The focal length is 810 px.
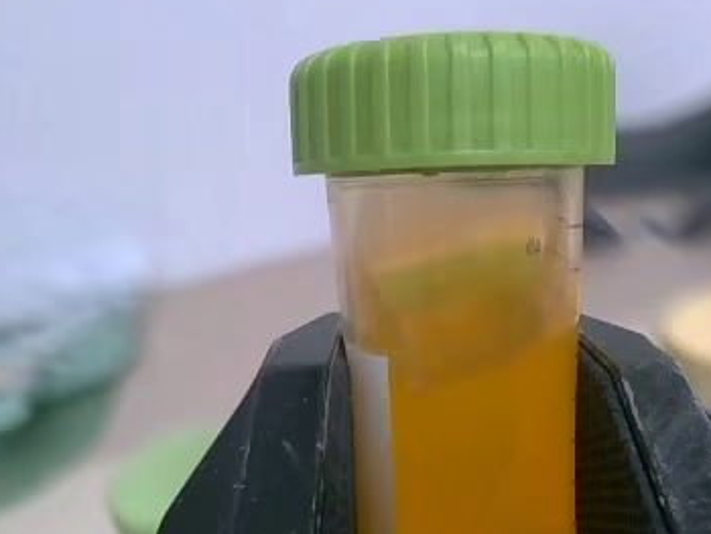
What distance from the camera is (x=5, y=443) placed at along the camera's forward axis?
17.52 inches

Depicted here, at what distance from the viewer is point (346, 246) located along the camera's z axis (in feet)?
0.263

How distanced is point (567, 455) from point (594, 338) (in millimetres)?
12

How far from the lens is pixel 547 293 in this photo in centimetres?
7.6

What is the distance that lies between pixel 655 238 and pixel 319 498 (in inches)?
18.06

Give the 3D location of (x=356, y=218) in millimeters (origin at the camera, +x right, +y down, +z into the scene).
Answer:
(0, -5, 77)

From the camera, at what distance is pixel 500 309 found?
7.4 cm

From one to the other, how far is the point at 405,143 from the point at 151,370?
17.33 inches

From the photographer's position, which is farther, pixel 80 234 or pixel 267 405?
pixel 80 234

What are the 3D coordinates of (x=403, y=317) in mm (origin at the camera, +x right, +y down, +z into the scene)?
(5, 5, 76)

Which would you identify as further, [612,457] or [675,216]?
[675,216]

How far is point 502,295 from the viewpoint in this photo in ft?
0.243

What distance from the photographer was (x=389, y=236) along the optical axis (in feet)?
0.247

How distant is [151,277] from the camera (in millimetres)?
596

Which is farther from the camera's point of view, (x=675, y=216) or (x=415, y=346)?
(x=675, y=216)

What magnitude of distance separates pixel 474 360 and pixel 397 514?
0.018 m

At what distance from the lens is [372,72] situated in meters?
0.071

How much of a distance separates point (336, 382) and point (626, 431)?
2.8 centimetres

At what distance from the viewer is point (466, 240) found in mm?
73

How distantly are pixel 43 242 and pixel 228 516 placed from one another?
55.1 cm

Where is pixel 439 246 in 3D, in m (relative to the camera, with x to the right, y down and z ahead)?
(0.008, -0.002, 0.073)
